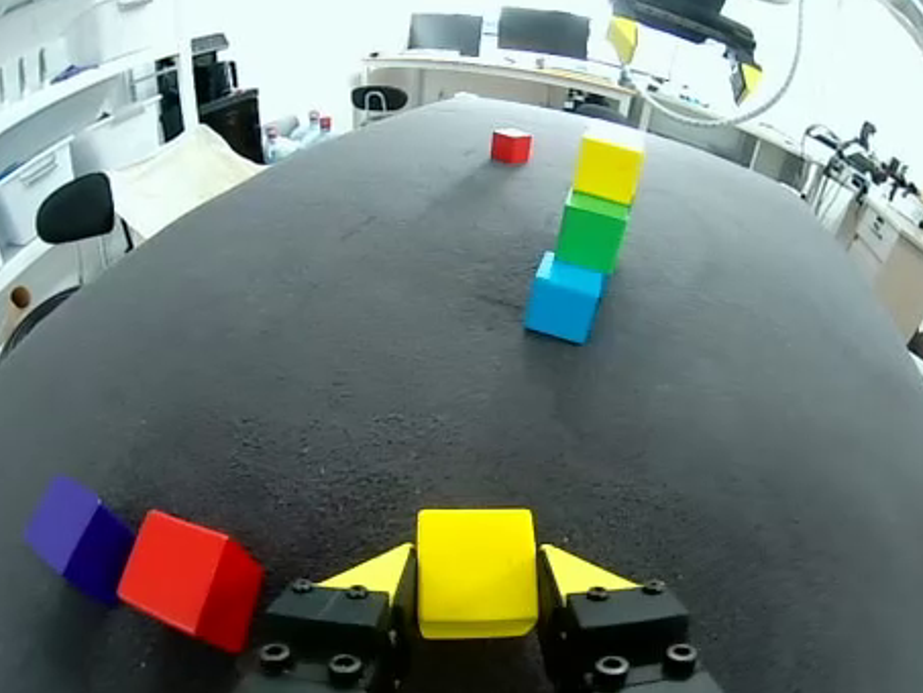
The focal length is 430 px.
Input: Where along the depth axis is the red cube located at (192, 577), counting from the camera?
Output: The red cube located at (192, 577) sits about 8.7 centimeters away.
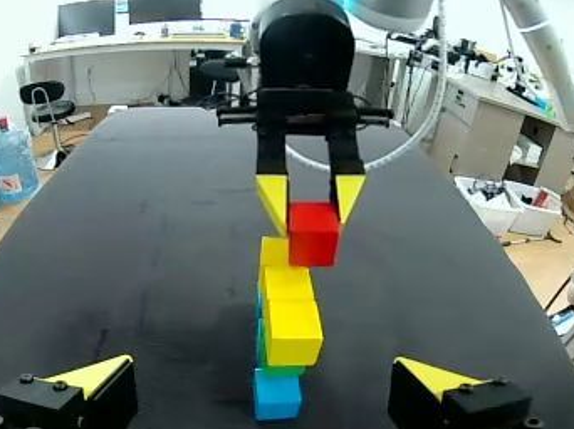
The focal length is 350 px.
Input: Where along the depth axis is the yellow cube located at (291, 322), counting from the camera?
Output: The yellow cube located at (291, 322) sits about 20.6 centimeters away.
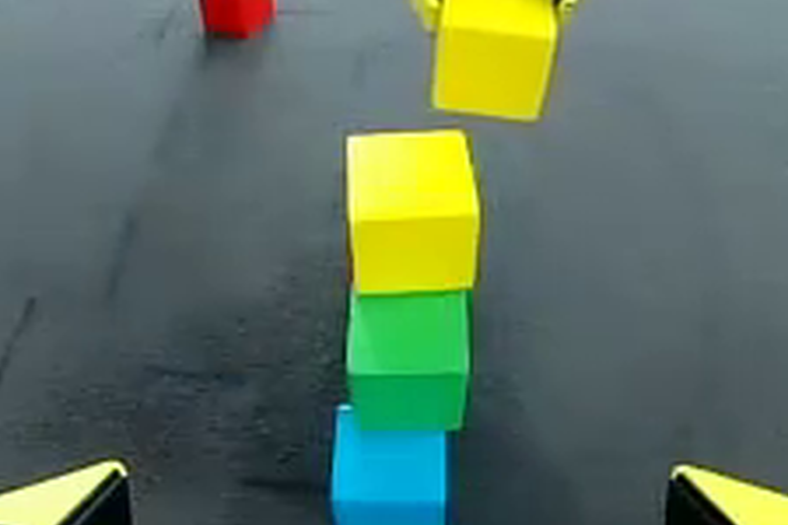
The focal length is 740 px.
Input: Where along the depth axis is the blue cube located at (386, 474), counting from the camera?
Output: The blue cube located at (386, 474) sits about 18.8 centimeters away.
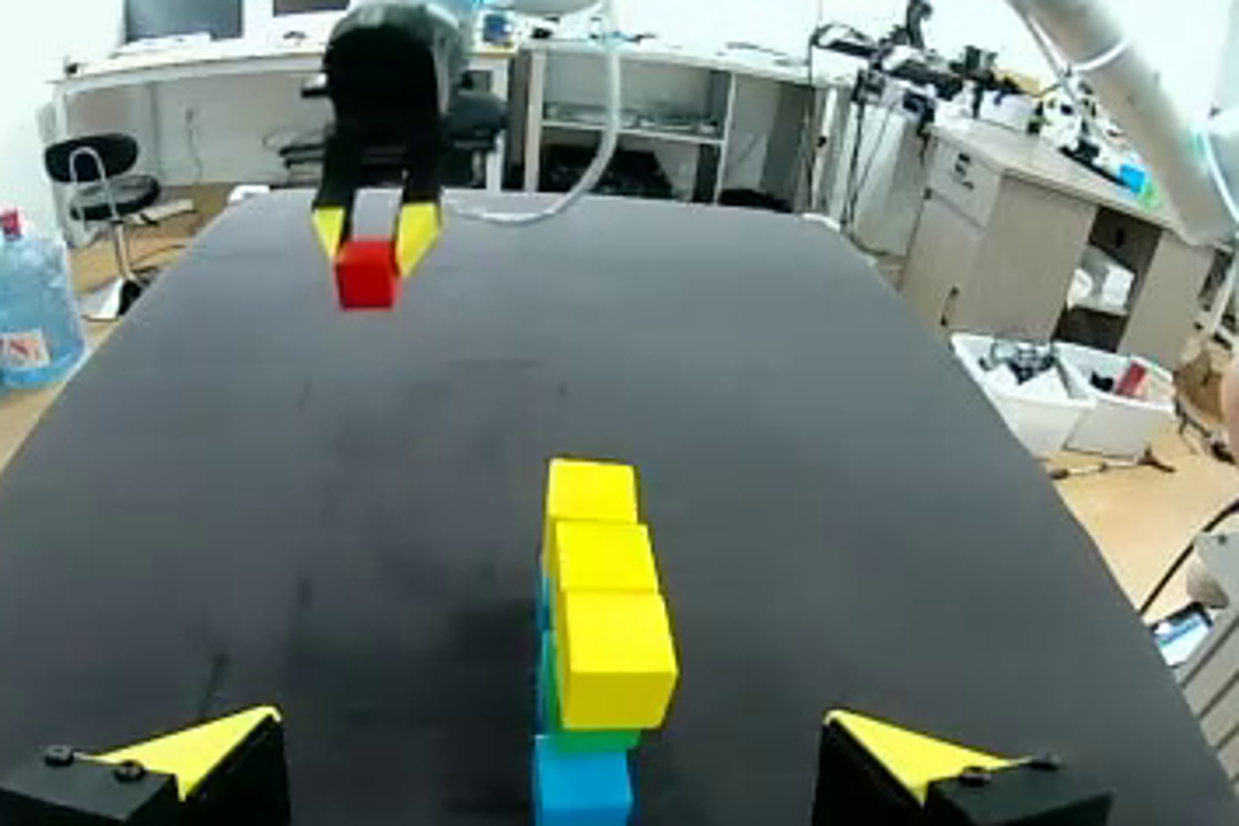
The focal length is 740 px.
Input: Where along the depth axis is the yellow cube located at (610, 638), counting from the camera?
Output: The yellow cube located at (610, 638) sits about 20.5 centimeters away.
